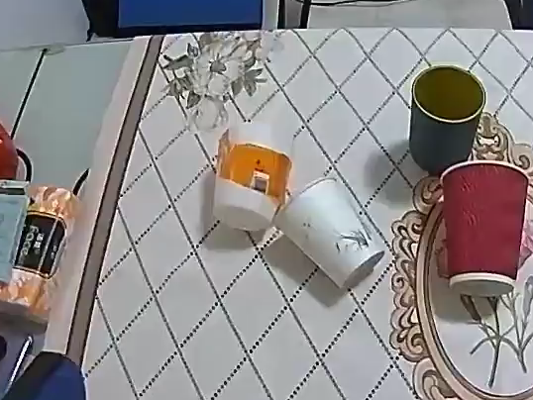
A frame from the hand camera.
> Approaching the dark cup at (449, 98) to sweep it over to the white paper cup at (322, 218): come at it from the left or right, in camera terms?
Right.
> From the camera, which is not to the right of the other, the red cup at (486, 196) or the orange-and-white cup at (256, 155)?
The orange-and-white cup.
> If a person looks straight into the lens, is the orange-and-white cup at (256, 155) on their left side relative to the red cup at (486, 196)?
No.
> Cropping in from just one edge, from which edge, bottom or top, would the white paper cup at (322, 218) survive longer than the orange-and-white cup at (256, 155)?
Top.
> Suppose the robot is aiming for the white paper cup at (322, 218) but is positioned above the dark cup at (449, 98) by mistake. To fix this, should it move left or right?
Left.
